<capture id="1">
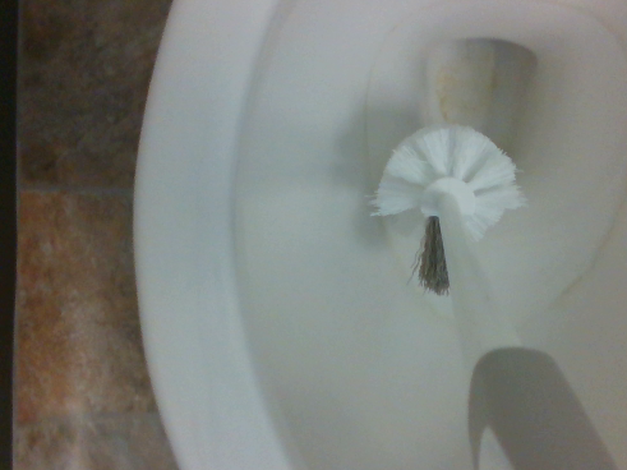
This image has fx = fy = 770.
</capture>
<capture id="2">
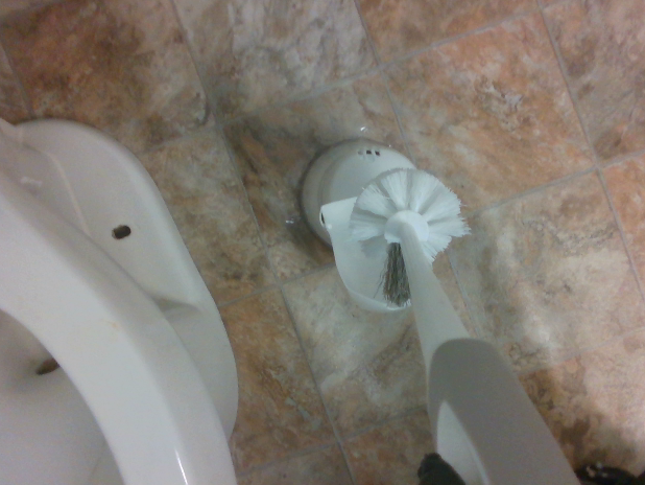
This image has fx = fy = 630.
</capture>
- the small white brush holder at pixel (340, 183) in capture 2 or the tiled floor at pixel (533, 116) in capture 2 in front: the small white brush holder
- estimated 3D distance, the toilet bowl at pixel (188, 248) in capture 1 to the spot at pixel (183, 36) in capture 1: 3.2 in
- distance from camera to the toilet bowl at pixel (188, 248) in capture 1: 11.6 in
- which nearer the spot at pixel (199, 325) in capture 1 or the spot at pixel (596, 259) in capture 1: the spot at pixel (199, 325) in capture 1
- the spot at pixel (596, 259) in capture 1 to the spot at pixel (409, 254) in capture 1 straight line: 4.4 in
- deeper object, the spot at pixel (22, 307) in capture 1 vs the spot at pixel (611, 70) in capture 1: the spot at pixel (22, 307) in capture 1
